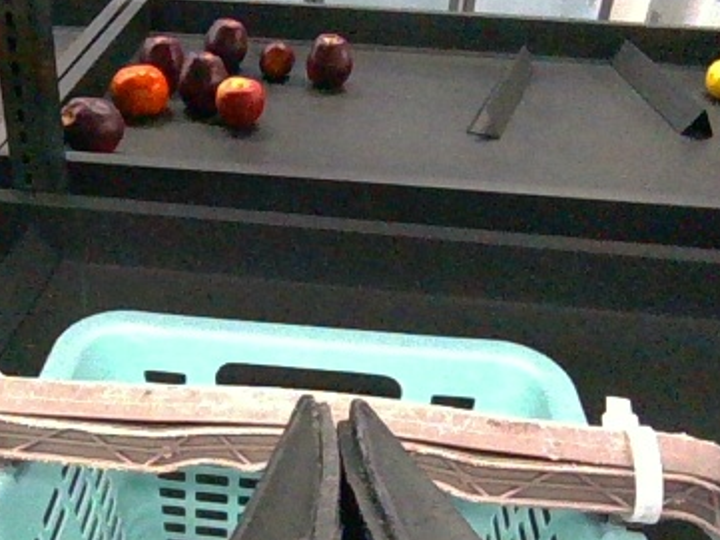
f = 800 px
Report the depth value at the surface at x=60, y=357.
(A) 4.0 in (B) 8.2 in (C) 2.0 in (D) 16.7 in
D

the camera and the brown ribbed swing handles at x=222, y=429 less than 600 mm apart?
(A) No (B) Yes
B

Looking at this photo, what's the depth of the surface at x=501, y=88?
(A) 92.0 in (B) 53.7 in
B

